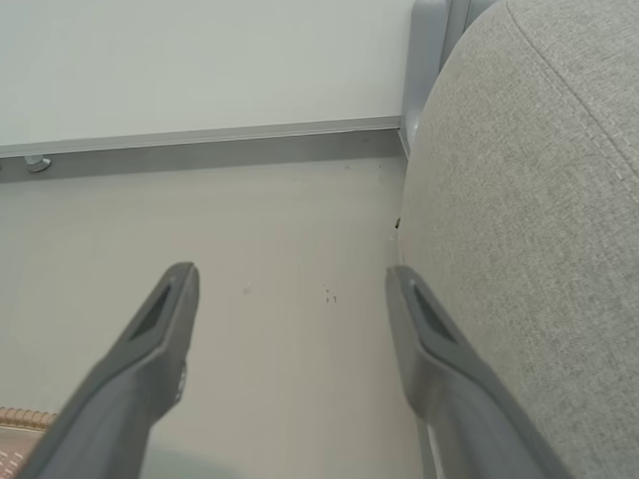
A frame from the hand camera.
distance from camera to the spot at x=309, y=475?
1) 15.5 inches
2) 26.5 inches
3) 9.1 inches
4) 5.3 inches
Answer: 1
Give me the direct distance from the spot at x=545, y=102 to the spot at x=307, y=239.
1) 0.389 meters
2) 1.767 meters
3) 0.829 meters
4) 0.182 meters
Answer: 1
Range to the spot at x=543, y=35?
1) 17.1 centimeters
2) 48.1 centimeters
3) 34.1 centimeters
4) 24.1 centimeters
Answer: 4
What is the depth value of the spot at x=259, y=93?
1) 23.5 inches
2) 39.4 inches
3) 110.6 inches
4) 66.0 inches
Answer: 1
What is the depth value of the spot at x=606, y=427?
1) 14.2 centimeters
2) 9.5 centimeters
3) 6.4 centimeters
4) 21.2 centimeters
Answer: 1
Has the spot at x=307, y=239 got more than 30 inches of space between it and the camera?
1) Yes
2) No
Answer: 2
